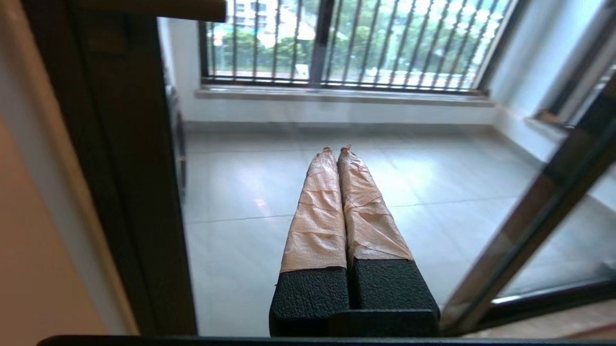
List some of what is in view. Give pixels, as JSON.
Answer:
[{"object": "handle", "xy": [154, 10]}]

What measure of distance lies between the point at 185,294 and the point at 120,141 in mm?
392

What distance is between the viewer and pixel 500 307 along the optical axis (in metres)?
1.135

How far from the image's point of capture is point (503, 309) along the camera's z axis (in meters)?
1.141

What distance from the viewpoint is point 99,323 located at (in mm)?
515

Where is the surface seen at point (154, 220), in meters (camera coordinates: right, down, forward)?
(-0.258, 0.075, 0.522)

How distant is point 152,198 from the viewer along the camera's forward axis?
0.493 m

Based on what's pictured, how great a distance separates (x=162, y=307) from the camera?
0.686m

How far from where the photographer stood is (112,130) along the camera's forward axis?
407 millimetres

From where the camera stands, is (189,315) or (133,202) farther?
(189,315)

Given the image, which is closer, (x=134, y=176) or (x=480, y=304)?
(x=134, y=176)

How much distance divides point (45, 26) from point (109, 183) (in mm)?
213

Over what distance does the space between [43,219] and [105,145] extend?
11.4 cm

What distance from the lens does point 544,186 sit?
29.57 inches

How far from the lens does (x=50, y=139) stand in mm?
363

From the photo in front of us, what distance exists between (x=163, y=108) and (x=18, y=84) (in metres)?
0.137

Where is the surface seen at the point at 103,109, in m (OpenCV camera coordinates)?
(-0.255, -0.083, 0.387)

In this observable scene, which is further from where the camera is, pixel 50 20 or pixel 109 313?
pixel 109 313
